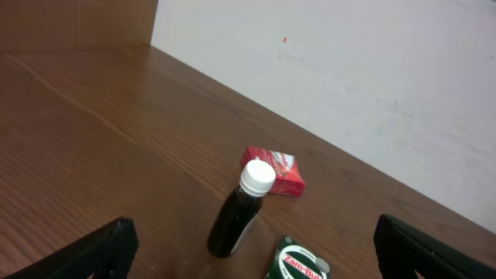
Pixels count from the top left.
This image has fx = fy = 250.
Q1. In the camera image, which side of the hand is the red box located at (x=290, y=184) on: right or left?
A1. right

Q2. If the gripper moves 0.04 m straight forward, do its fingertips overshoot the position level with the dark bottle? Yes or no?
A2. no

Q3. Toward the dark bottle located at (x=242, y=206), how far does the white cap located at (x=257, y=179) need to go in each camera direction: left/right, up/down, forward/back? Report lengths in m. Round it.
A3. 0.01 m left, 0.03 m down, 0.01 m forward

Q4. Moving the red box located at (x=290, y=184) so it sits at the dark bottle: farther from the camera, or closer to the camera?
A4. closer

